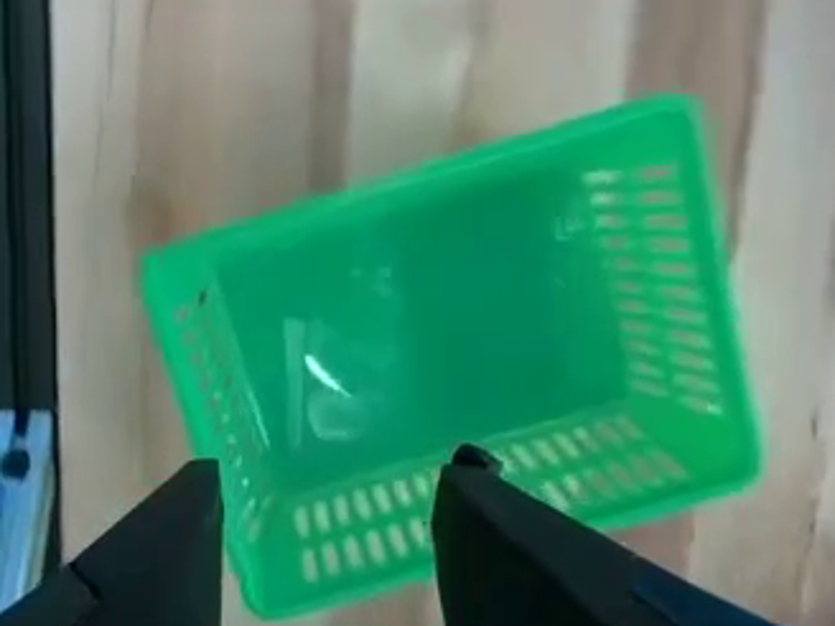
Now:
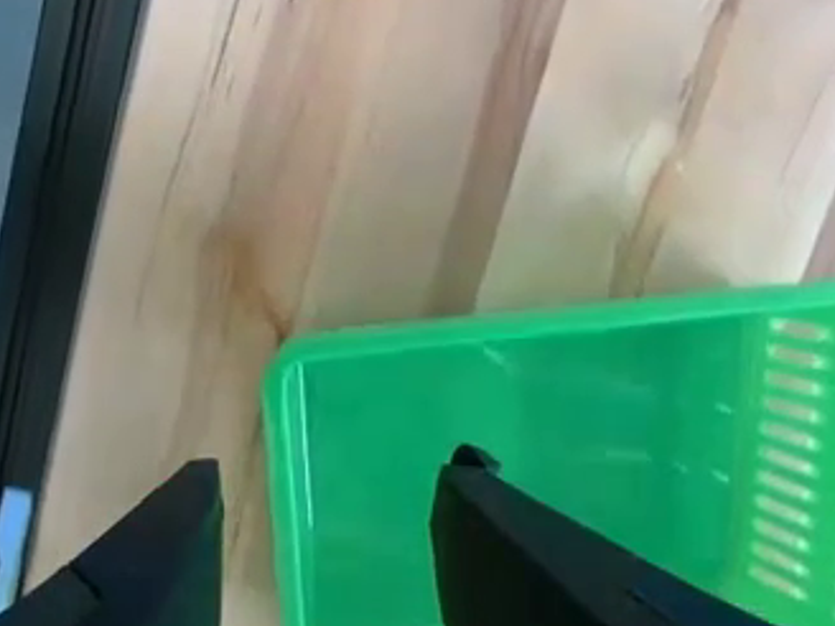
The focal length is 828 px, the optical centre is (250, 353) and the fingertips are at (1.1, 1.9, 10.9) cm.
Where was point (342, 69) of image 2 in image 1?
[198, 50]
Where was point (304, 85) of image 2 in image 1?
[173, 69]
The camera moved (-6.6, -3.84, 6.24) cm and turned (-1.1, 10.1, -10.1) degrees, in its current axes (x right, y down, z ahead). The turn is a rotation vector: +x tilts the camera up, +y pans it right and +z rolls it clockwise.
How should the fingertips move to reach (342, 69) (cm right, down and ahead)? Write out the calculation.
Match in image 1: (198, 50)
Lens distortion: small
Without the rotation = (198, 50) rotated by (1.1, -10.1, 10.1) degrees = (106, 8)
Parallax in x = 106 - 342 = -236 px
Pixels from centre = 106 - 250 = -144 px
Depth = (focal length * move right - pixels from centre * move ahead) / parallax = (828 * (-6.6) - (-144) * 6.24) / (-236) = (-5464.8 - (-898.56)) / (-236) = -4566.24 / (-236) = 19.3 cm
Right of the camera = (x - centre x) * depth / focal length = (342 - 250) * 19.3 / 828 = 2.1 cm
Down from the camera = (y - centre y) * depth / focal length = (69 - 353) * 19.3 / 828 = -6.6 cm
From the fingertips = (right, down, depth) - fingertips = (2.1, -6.6, 19.3) - (1.1, 1.9, 10.9) = (1.0, -8.5, 8.4) cm
Would the fingertips close on that exact spot? no
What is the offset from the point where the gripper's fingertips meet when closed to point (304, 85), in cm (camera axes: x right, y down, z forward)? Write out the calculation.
Match in image 1: (173, 69)
Lens distortion: small
Without the rotation = (173, 69) rotated by (1.1, -10.1, 10.1) degrees = (77, 21)
Parallax in x = 77 - 304 = -227 px
Pixels from centre = 77 - 250 = -173 px
Depth = (focal length * move right - pixels from centre * move ahead) / parallax = (828 * (-6.6) - (-173) * 6.24) / (-227) = (-5464.8 - (-1079.52)) / (-227) = -4385.28 / (-227) = 19.3 cm
Right of the camera = (x - centre x) * depth / focal length = (304 - 250) * 19.3 / 828 = 1.3 cm
Down from the camera = (y - centre y) * depth / focal length = (85 - 353) * 19.3 / 828 = -6.2 cm
From the fingertips = (right, down, depth) - fingertips = (1.3, -6.2, 19.3) - (1.1, 1.9, 10.9) = (0.2, -8.1, 8.4) cm
Would the fingertips close on that exact spot? no
